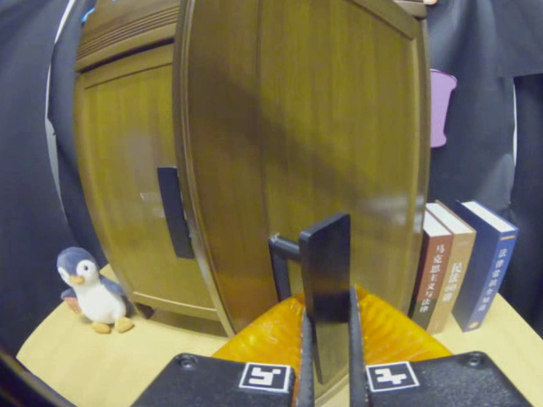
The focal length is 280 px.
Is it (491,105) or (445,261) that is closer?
(445,261)

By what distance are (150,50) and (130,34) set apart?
0.059m

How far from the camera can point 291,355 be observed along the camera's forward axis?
8.8 cm

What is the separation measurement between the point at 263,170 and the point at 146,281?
45.3 centimetres

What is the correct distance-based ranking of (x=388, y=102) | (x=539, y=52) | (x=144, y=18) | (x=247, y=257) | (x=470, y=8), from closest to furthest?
(x=247, y=257), (x=388, y=102), (x=144, y=18), (x=539, y=52), (x=470, y=8)

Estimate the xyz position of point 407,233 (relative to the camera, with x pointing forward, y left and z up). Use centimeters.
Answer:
(30.3, -16.7, -4.5)

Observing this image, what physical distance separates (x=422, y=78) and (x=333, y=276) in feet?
0.892

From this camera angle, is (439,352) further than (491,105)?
No

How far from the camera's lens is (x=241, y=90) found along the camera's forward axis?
12.5 centimetres

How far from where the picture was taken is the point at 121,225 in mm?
426

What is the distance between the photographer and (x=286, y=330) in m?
0.107

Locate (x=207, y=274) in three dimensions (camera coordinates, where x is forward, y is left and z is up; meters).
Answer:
(0.143, 0.037, -0.045)

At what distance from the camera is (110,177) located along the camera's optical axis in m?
0.393

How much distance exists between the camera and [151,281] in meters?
0.468

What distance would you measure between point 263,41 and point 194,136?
0.070 m

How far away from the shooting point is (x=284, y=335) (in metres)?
0.103

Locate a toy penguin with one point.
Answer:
(93, 290)

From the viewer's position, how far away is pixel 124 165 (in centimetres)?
37.7
